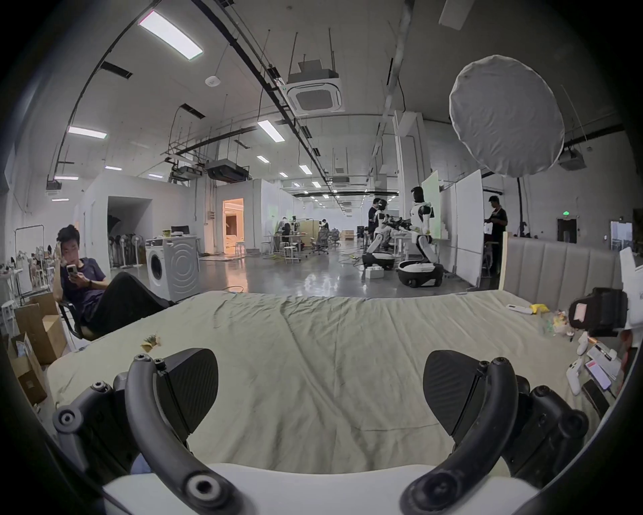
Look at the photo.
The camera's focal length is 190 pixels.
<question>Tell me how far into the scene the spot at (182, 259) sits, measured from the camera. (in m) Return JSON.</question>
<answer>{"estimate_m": 2.086}</answer>
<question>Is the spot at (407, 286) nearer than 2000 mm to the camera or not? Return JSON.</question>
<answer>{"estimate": false}</answer>
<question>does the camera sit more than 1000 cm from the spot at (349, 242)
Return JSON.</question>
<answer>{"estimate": false}</answer>
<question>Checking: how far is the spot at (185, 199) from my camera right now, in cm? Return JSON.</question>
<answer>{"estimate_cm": 622.6}</answer>
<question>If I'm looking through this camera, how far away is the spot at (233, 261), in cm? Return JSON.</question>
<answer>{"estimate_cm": 564.3}</answer>
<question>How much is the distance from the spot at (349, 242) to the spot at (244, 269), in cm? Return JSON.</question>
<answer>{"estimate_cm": 399.5}</answer>
